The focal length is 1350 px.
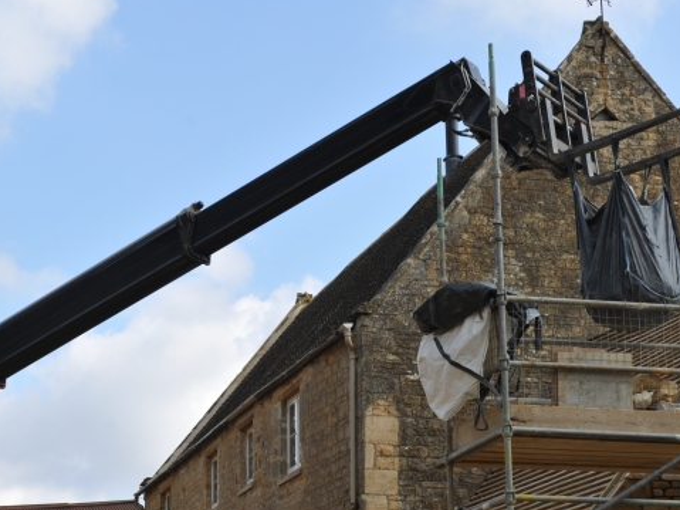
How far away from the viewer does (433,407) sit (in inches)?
425

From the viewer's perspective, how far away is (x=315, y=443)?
58.1ft

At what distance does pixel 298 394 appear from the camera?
18706mm

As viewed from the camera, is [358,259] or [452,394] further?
[358,259]

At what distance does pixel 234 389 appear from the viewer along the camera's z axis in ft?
85.8

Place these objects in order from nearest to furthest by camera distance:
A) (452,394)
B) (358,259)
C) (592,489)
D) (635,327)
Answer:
(452,394), (592,489), (635,327), (358,259)

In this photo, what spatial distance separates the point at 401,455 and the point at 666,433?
6571 millimetres

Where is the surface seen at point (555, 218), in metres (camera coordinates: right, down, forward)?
(2.89, -0.49, 18.64)

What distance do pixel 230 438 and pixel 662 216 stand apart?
436 inches

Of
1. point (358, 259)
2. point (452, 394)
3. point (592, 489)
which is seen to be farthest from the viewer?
point (358, 259)

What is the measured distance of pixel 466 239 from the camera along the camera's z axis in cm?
1805

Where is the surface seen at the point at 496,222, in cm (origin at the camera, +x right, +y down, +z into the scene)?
(120, -25, 1070)

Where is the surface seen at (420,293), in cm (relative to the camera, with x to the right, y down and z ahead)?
(102, 49, 1740)

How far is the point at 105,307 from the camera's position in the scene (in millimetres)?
12106

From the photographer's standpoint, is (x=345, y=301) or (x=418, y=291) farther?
(x=345, y=301)

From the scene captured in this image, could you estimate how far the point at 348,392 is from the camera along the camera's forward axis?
16881mm

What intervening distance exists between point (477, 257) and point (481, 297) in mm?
7717

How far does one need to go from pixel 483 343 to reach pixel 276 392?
30.6 ft

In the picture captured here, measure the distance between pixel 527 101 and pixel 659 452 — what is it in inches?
116

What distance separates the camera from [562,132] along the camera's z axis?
11.3 metres

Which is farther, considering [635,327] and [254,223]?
[635,327]

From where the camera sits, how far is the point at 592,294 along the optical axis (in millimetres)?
11537

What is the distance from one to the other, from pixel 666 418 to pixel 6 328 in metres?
5.87
